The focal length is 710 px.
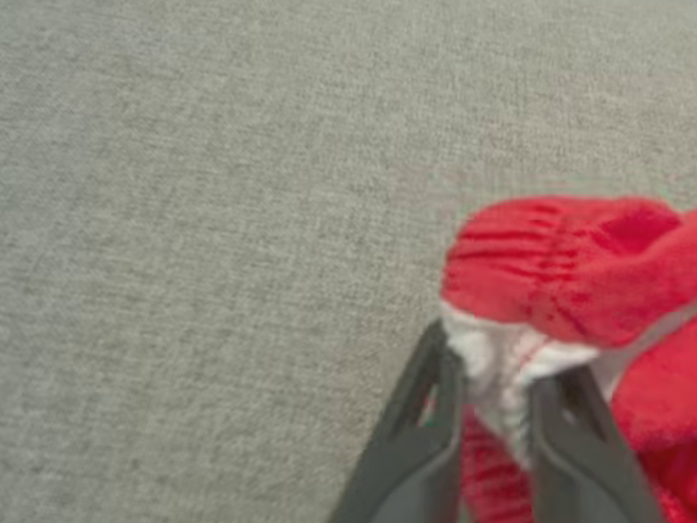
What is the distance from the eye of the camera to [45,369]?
4.84 inches

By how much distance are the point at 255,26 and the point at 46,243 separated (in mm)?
92

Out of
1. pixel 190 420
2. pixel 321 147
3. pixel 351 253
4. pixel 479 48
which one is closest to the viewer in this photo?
pixel 190 420

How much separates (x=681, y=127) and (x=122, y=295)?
14.5 centimetres

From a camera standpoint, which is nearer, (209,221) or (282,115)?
(209,221)

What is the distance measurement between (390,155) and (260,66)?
0.046m

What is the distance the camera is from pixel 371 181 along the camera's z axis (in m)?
0.158

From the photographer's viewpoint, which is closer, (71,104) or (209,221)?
(209,221)

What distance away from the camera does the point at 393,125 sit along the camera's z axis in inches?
6.80

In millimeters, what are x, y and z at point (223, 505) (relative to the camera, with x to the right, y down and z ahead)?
(-18, 36, 107)

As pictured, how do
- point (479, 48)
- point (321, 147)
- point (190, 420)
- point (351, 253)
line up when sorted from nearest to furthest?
point (190, 420), point (351, 253), point (321, 147), point (479, 48)

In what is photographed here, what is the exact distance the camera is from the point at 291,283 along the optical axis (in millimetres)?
137

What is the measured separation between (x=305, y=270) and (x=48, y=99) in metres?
0.079

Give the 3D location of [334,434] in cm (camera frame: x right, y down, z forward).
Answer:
(-0.2, 2.8, 11.5)

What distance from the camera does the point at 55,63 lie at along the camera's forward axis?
0.184 m

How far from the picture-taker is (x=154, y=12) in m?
0.204

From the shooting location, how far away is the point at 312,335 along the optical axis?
0.421 ft

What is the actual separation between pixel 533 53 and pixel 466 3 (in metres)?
0.034

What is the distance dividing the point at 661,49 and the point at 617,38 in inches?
0.59

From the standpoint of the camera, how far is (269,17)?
0.679 ft

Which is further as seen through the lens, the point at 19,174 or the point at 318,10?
the point at 318,10

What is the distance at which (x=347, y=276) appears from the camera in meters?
0.138

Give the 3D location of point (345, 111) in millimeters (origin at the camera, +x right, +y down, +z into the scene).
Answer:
(0, -37, 176)
